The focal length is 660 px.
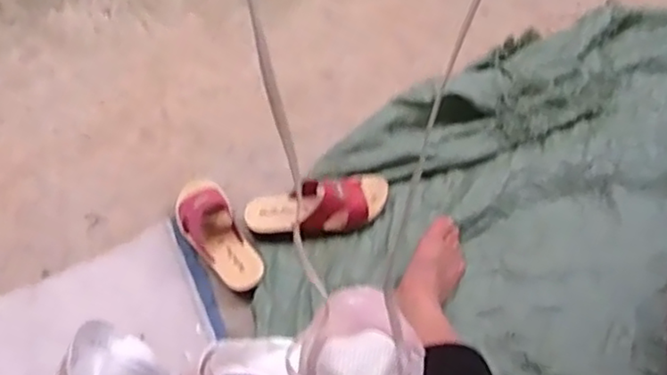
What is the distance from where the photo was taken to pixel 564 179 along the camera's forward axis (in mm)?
1059

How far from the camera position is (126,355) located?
700 mm

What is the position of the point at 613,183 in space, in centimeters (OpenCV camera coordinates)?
(45.0, -0.6, 105.6)

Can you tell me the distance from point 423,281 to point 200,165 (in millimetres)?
453

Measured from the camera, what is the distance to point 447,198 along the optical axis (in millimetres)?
1061

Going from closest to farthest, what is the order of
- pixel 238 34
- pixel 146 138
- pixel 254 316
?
1. pixel 254 316
2. pixel 146 138
3. pixel 238 34

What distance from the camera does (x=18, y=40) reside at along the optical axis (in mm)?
1381

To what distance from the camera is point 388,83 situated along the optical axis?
4.150 ft

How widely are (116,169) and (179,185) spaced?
4.82 inches

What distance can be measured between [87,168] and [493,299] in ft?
2.36

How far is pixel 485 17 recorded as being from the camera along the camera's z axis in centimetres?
136.3

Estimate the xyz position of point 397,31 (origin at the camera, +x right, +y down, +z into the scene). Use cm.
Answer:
(12.9, -31.6, 133.3)

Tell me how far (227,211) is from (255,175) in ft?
0.35

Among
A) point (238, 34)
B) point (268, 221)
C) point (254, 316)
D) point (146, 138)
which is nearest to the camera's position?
point (254, 316)

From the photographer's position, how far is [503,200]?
1.05m

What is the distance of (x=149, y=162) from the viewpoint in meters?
1.15

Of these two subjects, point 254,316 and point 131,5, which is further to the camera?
point 131,5

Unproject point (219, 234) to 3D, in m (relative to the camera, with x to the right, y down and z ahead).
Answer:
(-0.178, 0.073, 1.026)

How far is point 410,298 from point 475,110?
0.38 m

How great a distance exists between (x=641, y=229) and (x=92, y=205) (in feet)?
2.92

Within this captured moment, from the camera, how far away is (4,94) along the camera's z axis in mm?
1291

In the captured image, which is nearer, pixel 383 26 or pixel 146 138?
pixel 146 138

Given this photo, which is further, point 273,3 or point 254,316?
point 273,3
